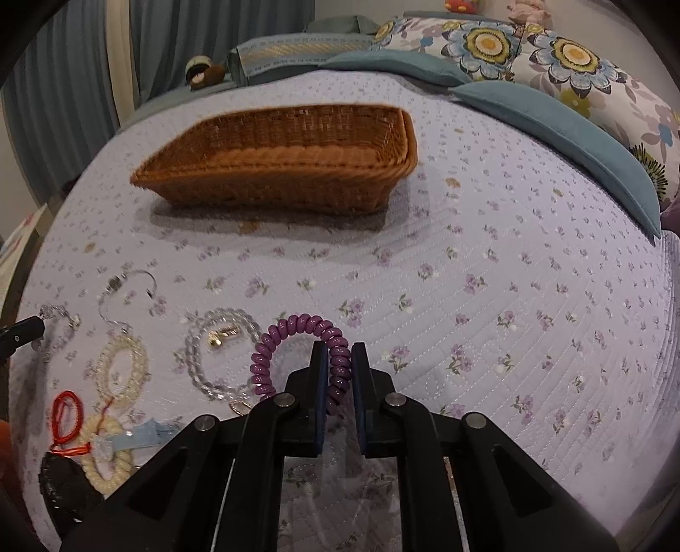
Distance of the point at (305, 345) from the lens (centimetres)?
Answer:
About 14.8 centimetres.
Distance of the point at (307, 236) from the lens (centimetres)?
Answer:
About 20.9 centimetres.
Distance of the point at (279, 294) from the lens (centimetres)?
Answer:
About 17.2 centimetres.
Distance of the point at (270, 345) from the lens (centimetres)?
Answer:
About 12.7 centimetres.
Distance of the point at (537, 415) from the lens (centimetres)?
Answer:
About 10.6 centimetres.
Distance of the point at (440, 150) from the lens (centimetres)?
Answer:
About 35.9 centimetres.
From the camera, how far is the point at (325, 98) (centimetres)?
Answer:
About 53.9 centimetres.
